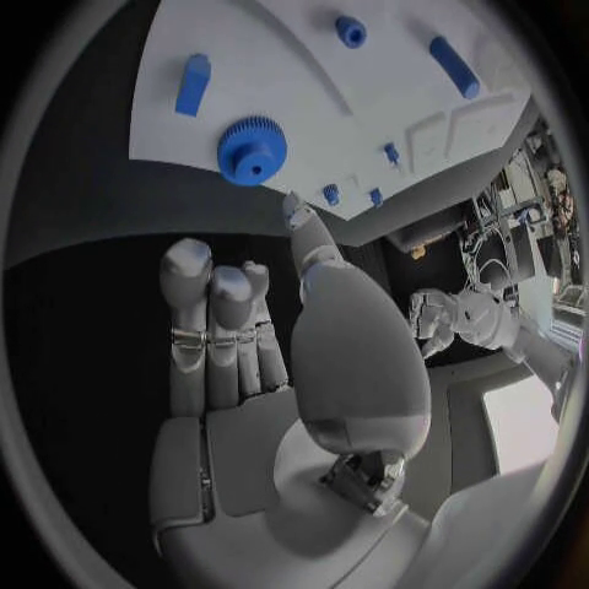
Comparing the gear located at <253, 150> with the spot at pixel <394, 288>, the object at greater depth is the spot at pixel <394, 288>.
From the spot at pixel <252, 117> to the gear located at <253, 150> it is 2 cm.
Straight-line distance, the spot at pixel <394, 288> to the spot at pixel <417, 239>: 152 cm.
From where the picture was taken, the spot at pixel <304, 161> is about 16 cm away.
The estimated distance from the spot at pixel <392, 268> to the spot at pixel <212, 133> is 293 cm.
The spot at pixel <392, 268> appears at a camera distance of 243 cm.
